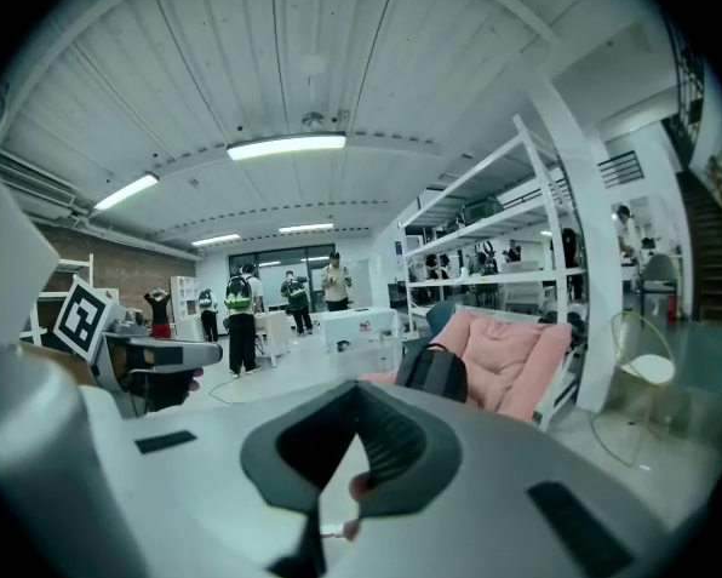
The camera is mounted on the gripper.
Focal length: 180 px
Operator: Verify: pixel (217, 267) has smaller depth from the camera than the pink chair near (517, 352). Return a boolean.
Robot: False
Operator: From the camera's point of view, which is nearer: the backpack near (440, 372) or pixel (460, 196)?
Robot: The backpack near (440, 372).
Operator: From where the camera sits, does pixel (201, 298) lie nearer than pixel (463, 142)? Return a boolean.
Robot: False
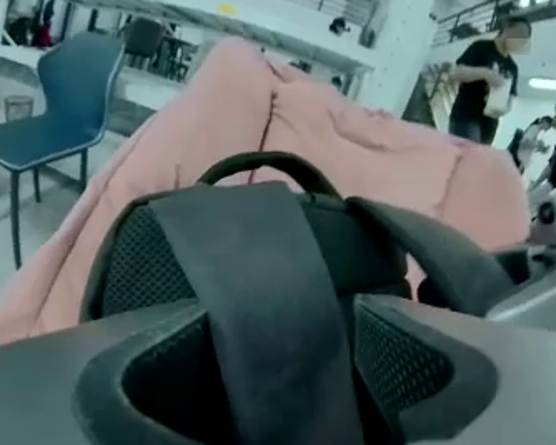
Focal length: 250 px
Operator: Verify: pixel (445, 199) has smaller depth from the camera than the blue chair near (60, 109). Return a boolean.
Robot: True
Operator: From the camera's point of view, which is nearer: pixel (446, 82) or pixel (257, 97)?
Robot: Pixel (257, 97).
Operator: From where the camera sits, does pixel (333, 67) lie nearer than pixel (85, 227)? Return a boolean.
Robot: False
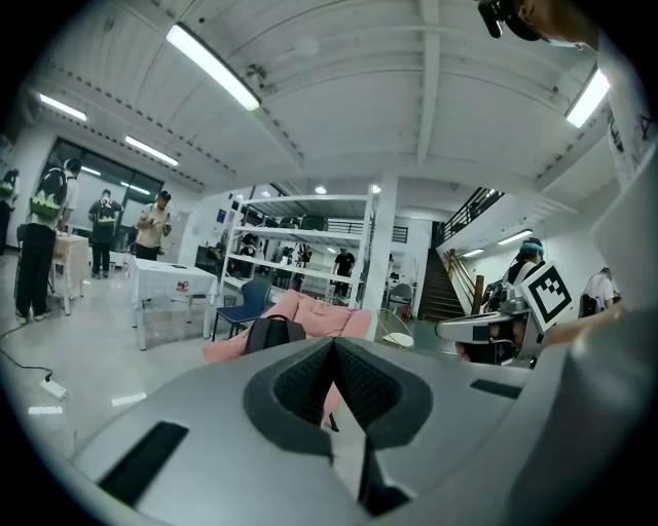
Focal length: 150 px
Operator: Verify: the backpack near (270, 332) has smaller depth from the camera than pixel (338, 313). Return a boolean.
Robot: True
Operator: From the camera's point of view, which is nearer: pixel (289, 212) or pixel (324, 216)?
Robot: Pixel (324, 216).
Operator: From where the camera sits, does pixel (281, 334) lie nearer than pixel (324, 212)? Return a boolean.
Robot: True
